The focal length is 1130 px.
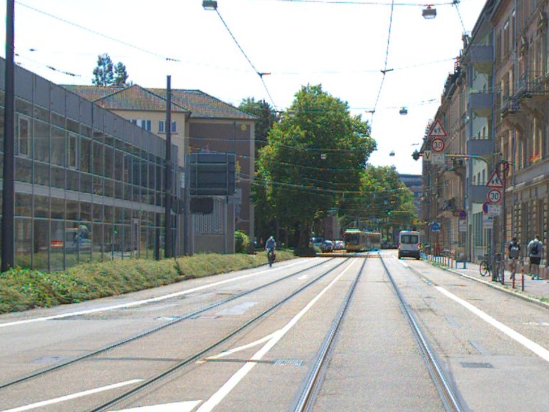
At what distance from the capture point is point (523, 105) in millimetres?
50255

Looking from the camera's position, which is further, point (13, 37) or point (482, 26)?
point (482, 26)

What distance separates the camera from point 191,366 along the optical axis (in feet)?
46.0

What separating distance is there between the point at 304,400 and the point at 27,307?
16110 millimetres

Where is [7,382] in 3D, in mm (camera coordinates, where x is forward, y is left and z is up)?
(12551, 2816, -1794)

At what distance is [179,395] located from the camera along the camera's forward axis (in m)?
11.4

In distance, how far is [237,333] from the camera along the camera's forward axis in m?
19.3

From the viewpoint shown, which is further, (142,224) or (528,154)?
(142,224)

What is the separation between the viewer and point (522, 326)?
21472 mm

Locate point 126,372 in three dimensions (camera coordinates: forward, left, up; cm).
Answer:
(1348, 170, -184)

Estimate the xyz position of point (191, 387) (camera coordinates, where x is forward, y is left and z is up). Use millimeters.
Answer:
(11878, 847, -1785)

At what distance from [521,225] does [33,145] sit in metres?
25.1

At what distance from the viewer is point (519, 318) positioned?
23877mm

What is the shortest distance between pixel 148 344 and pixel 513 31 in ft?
157

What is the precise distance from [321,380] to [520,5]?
48.3 m

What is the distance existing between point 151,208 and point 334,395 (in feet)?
179

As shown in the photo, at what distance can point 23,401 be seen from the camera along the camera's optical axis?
11.1 meters

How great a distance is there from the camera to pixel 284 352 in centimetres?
1573

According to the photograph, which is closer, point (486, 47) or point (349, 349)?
point (349, 349)

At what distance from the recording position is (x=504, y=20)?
64.5 m

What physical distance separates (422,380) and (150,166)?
5278 centimetres

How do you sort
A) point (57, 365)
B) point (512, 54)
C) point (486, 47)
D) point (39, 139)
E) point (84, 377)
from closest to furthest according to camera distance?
point (84, 377) < point (57, 365) < point (39, 139) < point (512, 54) < point (486, 47)

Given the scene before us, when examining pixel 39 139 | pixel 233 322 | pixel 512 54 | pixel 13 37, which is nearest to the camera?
pixel 233 322
